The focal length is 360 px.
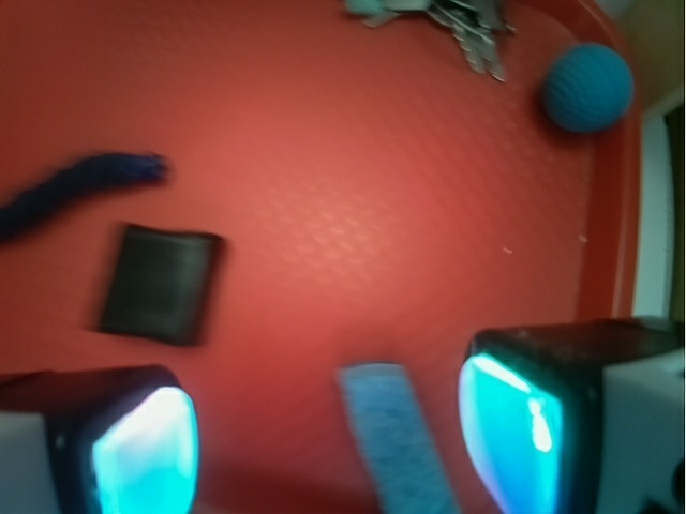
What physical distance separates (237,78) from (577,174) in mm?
185

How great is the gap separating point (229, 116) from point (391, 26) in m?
0.102

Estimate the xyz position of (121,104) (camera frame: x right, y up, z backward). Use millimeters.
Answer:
(-106, 82, -176)

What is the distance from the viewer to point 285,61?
0.598 feet

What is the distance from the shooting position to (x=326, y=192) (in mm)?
173

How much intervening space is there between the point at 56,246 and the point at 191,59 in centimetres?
11.8

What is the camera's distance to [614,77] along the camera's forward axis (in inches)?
5.65

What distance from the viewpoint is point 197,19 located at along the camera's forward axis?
0.605 ft

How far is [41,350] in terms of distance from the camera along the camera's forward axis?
0.519ft

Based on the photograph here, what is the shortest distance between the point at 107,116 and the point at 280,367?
0.155 m

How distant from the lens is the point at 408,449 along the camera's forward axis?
0.147 metres

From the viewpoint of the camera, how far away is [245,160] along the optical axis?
0.174 meters

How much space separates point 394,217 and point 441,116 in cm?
6.1

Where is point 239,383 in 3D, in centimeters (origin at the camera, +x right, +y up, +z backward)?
(-3.9, -5.5, -15.9)

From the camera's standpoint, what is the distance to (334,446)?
15.7cm

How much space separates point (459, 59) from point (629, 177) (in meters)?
0.105

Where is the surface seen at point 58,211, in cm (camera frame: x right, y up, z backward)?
(-13.3, 2.5, -16.8)

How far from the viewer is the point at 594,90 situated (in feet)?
0.482
